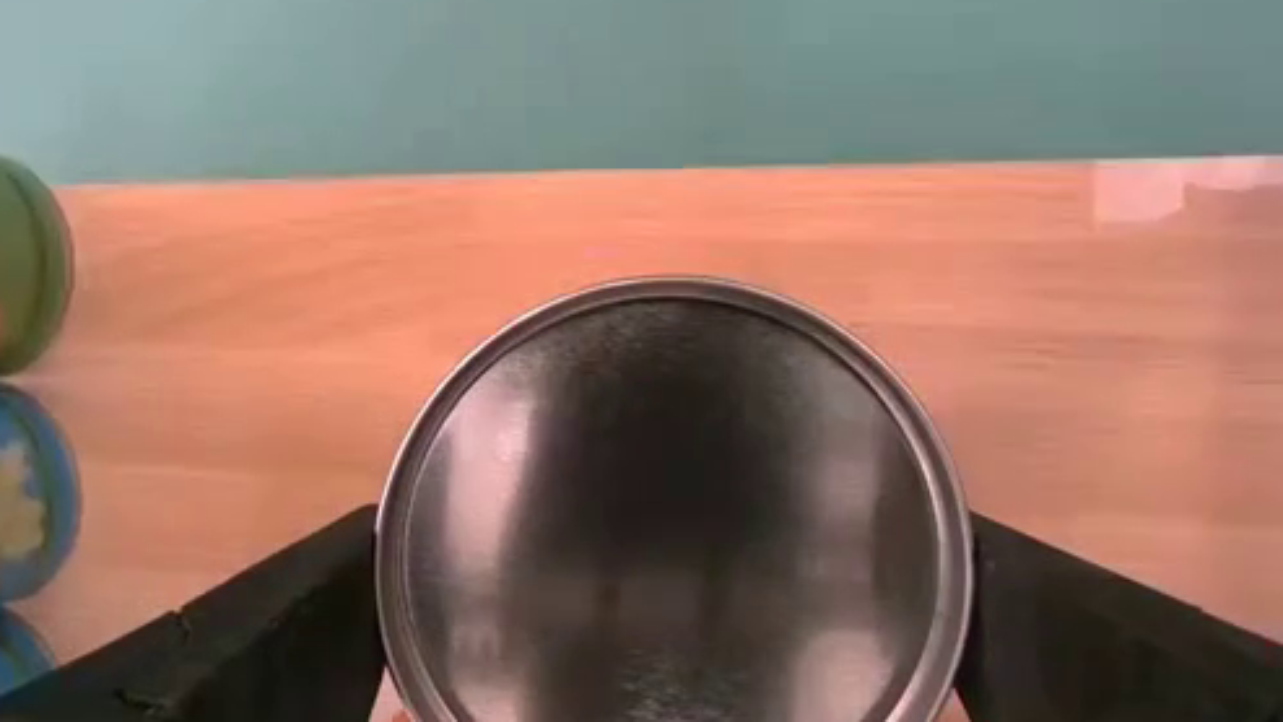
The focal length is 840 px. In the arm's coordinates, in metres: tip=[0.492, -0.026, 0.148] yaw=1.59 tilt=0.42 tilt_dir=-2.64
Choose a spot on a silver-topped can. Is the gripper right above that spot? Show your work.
Silver-topped can: pixel (676, 551)
Spot straight below the gripper: (664, 541)
Gap right in the image ≈ 0.003 m
Gap up in the image ≈ 0.000 m
Image right, in the arm's axes = (cos(yaw), sin(yaw)) = (cos(1.59), sin(1.59)) = (-0.019, 1.000)
Image up, in the arm's axes = (-sin(yaw), cos(yaw)) = (-1.000, -0.019)
Move = gap right · image right + gap up · image up = 0.003 · (-0.019, 1.000) + 0.000 · (-1.000, -0.019) = (0.000, 0.003) m
New position = tip + move = (0.492, -0.026) + (0.000, 0.003) = (0.492, -0.023) m
Length of the move = √(0.000² + 0.003²) = 0.003 m
Lined up (within 0.02 m)? 0.003 < 0.02, so yes
